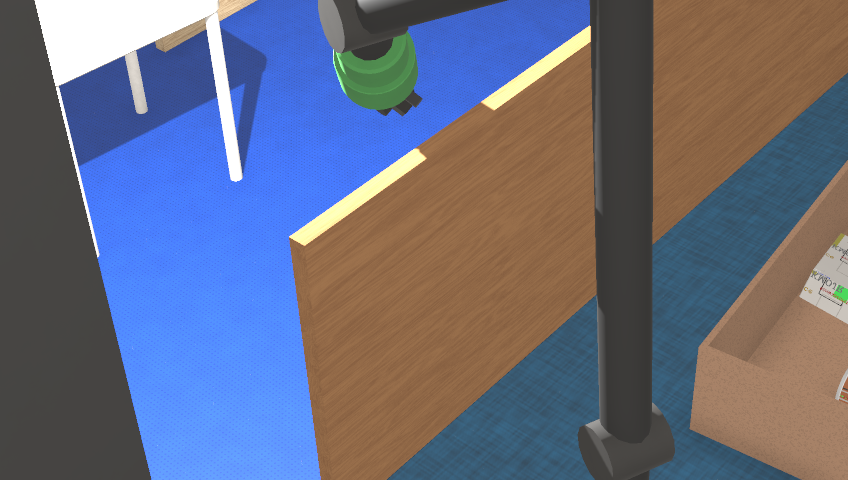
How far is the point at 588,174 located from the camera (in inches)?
65.32

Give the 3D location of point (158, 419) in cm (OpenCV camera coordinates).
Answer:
(-49.3, 33.4, 268.6)

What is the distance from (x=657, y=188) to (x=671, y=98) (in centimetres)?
12.8

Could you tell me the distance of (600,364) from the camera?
4.034ft

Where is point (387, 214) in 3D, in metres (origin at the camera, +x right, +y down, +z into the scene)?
(-0.035, -0.024, 1.379)

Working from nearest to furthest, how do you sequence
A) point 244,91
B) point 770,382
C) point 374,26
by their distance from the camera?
point 374,26, point 770,382, point 244,91

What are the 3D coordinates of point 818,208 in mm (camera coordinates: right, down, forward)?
(443, -35, 1622)

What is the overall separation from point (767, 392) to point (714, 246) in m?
0.356

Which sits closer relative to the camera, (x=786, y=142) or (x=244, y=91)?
(x=786, y=142)

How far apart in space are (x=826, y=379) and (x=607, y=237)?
0.543 metres

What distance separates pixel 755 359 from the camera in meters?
1.602

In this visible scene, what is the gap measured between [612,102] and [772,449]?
554mm

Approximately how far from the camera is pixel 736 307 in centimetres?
149.6

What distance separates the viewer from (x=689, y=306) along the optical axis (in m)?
1.677

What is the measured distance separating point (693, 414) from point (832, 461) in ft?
0.500

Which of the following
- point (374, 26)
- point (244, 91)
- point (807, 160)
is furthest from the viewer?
point (244, 91)

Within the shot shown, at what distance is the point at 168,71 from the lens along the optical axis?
360.4 centimetres

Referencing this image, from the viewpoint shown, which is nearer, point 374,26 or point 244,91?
point 374,26

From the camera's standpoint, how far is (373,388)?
4.881 ft

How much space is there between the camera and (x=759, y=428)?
4.810 feet

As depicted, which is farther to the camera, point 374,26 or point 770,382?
point 770,382

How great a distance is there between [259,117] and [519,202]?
76.74 inches

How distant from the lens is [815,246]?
167.1 cm
